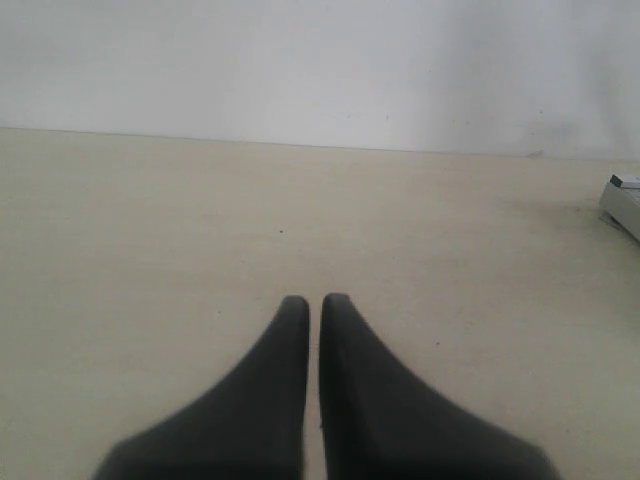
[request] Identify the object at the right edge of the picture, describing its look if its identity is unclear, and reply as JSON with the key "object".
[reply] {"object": "a partly visible light grey object with a dark part at its top corner"}
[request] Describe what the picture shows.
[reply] A dark two-fingered gripper points out over a mostly bare beige surface in front of a pale wall, with a light grey object partly in view off to one side.
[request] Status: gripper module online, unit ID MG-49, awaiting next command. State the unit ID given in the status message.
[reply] The unit ID is MG-49.
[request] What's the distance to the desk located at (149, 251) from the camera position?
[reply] 44.7 cm
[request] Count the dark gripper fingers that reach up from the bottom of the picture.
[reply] There are two dark gripper fingers.
